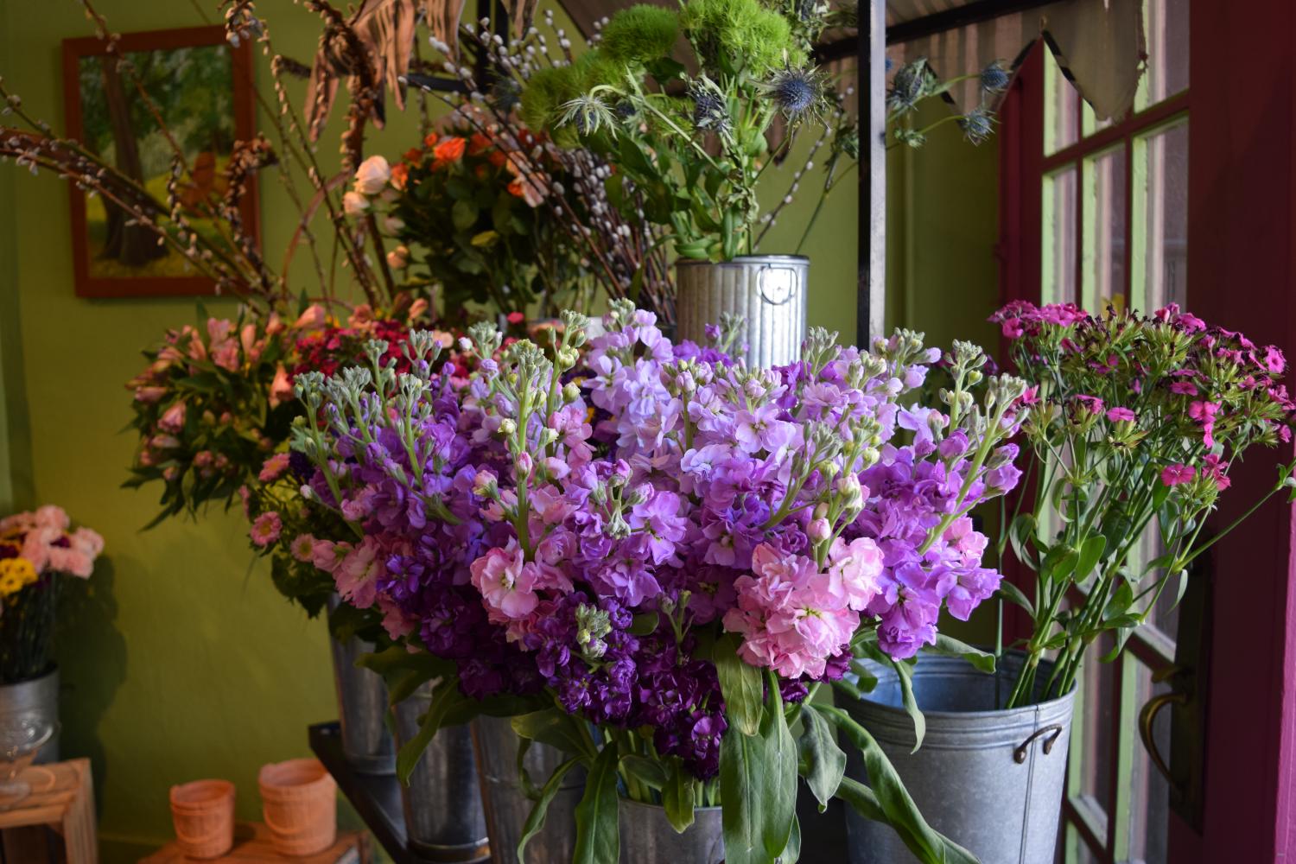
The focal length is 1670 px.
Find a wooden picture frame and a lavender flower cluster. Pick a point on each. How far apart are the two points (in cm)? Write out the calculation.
Wooden picture frame: at (119, 130), depth: about 304.8 cm
Lavender flower cluster: at (656, 511), depth: about 136.3 cm
Gap across the image: about 114.8 cm
Depth gap = 304.8 - 136.3 = 168.5 cm
Distance = sqrt(gap across the image^2 + depth gap^2) = sqrt(114.8^2 + 168.5^2) = 203.9 cm
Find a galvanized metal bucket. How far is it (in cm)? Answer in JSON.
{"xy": [362, 708], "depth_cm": 189.4}
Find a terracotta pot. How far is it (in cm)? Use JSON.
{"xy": [298, 806], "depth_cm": 264.4}
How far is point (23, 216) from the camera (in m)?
3.136
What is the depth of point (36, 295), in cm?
314.4
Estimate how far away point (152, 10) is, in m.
3.014
